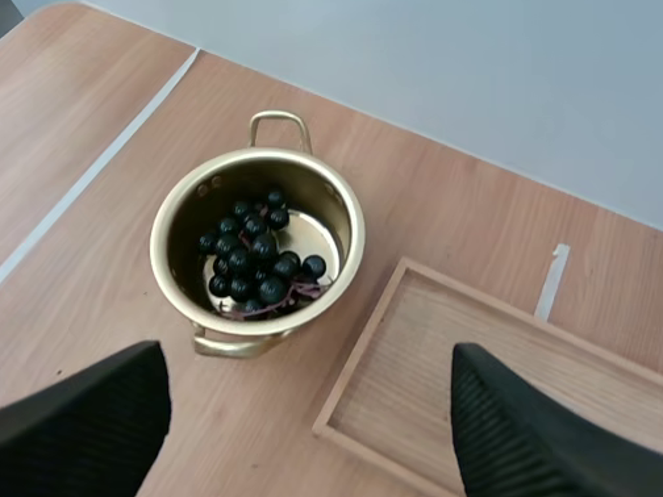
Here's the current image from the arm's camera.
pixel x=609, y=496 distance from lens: 5.5 centimetres
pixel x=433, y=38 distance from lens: 41.8 centimetres
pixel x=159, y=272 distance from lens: 39.0 centimetres
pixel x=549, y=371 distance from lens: 40.6 centimetres
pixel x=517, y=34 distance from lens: 37.4 centimetres
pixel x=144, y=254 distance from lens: 47.7 centimetres
